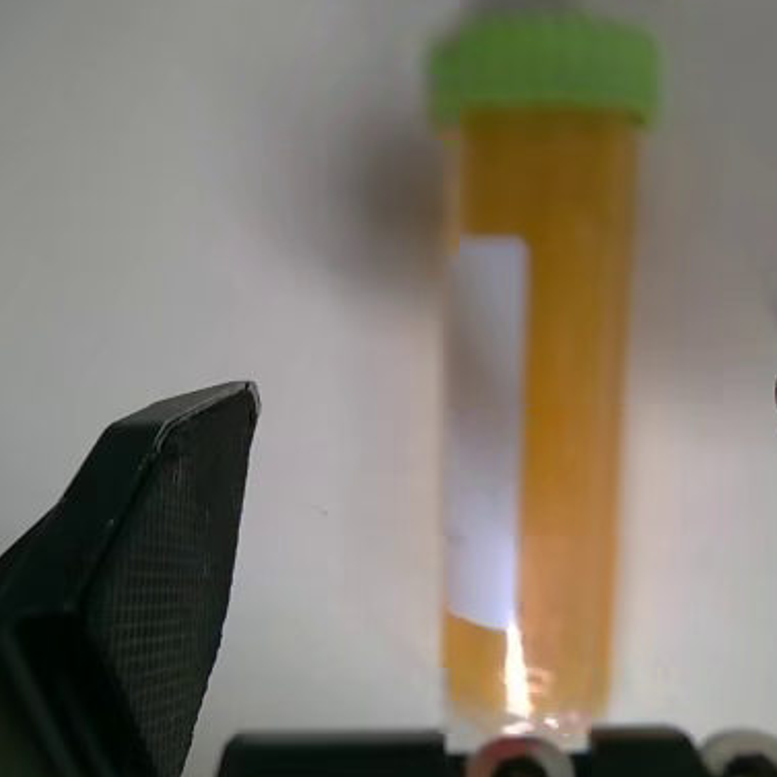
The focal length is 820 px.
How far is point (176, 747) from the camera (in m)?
0.073
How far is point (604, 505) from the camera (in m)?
0.128
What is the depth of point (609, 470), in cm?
12.7
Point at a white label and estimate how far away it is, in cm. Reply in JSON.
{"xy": [489, 266], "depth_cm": 12.0}
